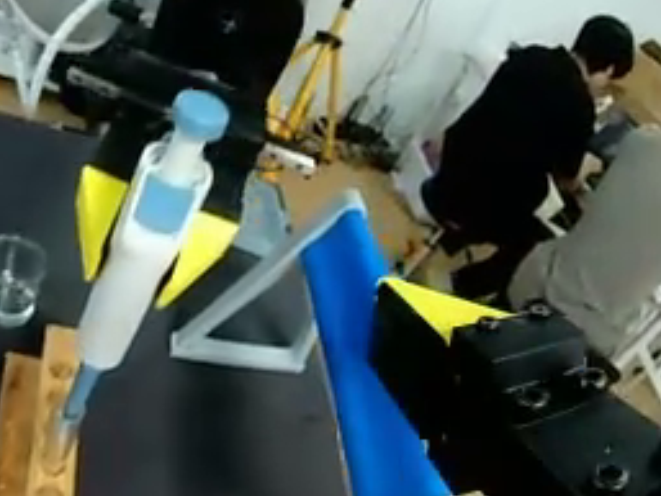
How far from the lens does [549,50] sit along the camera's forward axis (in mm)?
1554

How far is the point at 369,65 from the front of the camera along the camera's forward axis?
104.67 inches

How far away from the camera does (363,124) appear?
9.500ft

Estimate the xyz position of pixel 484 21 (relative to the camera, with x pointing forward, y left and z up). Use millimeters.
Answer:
(2655, -876, 1126)

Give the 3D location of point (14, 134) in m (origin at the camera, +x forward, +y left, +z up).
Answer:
(0.673, 0.452, 0.149)

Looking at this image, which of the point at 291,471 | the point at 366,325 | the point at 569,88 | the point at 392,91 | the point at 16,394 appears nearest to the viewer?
the point at 366,325

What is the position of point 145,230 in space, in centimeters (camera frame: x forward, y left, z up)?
(15.2, 5.3, 0.4)

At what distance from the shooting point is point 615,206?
1.239m

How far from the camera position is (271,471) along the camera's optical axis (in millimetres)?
554

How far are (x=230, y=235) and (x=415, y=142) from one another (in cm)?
253.8

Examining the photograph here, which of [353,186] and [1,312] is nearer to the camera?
[1,312]

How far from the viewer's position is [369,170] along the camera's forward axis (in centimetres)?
273.6

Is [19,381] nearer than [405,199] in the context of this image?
Yes

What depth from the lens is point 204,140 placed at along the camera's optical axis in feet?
0.528

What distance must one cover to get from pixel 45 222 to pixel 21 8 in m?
0.322

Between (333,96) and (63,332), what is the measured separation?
1.944 meters

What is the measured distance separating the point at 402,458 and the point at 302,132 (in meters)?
2.388

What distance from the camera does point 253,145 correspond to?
0.804 ft

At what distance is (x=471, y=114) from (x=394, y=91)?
1.148 meters

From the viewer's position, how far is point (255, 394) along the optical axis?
61.3 centimetres

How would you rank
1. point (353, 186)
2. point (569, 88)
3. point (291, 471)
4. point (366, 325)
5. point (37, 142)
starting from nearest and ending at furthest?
point (366, 325), point (291, 471), point (37, 142), point (569, 88), point (353, 186)

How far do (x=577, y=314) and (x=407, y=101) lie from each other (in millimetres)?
1887

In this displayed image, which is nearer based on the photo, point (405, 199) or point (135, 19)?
point (135, 19)
